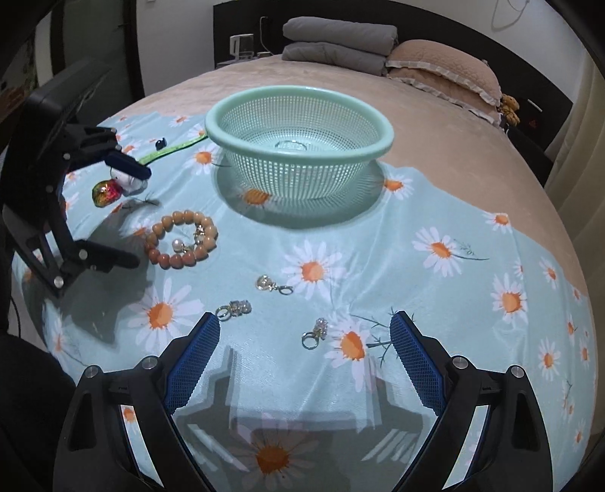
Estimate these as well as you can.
[request] How far off is pixel (429, 136) from whoever took this picture in metres? Answer in JSON.
[reply] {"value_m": 0.400}
[request] How far off is pixel (399, 243) from whoever took this picture in metres? Answer in JSON.
[reply] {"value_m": 0.209}
[request] How far off is pixel (450, 251) from whoever took this picture in metres? Answer in JSON.
[reply] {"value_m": 0.203}
